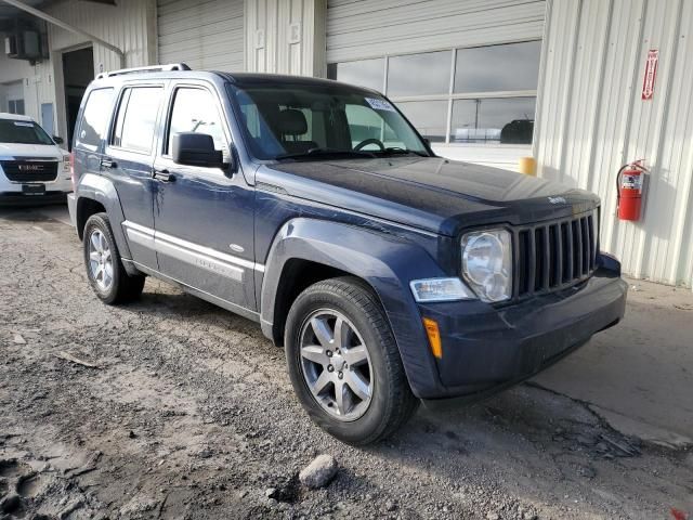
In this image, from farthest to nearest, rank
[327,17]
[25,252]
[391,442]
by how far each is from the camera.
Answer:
[327,17], [25,252], [391,442]

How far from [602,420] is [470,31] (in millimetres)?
6089

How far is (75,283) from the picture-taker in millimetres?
5980

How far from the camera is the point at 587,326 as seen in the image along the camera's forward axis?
2.94m

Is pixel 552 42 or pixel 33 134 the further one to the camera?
pixel 33 134

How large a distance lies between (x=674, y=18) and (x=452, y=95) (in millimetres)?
3066

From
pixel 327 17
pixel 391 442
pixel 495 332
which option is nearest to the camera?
pixel 495 332

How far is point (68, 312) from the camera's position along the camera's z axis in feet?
16.4

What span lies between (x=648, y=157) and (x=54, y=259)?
7.13m

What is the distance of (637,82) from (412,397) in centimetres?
509

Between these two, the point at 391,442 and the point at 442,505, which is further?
the point at 391,442

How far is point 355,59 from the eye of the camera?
31.6 feet

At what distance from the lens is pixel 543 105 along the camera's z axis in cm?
690

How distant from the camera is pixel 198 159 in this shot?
3383 mm

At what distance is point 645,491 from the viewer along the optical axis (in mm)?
2678

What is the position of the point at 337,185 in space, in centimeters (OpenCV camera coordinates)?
(-5, -39, 297)

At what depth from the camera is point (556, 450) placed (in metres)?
3.02

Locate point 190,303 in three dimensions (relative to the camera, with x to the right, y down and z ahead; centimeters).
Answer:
(-150, 42, 537)

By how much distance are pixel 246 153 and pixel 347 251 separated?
3.69 ft

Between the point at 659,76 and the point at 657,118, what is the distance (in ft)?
1.42

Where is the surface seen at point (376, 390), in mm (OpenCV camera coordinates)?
(146, 638, 2744)

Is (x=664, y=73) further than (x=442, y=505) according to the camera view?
Yes

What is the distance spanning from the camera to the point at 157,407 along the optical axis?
132 inches
